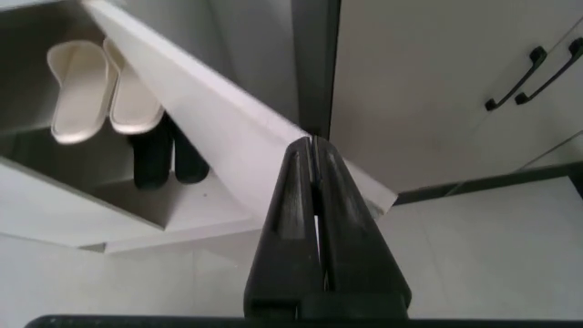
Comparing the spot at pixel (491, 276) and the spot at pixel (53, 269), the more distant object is the spot at pixel (53, 269).
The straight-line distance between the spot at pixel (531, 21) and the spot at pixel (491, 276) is 884 mm.
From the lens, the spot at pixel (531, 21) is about 307 mm away.
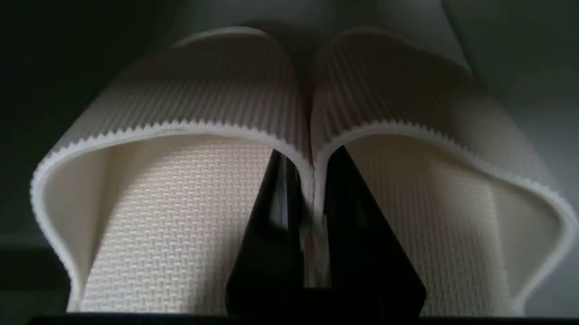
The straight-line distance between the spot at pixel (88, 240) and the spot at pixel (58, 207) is 23 mm.
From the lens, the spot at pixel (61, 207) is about 137 mm away.
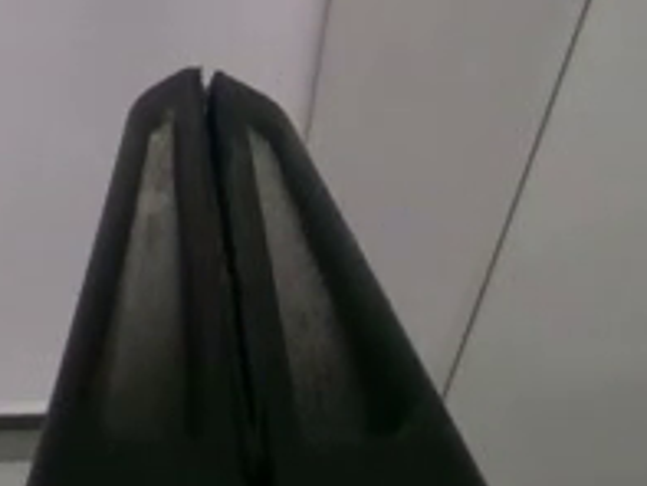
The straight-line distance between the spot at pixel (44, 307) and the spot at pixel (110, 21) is 332 mm.
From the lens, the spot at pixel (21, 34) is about 749 mm away.
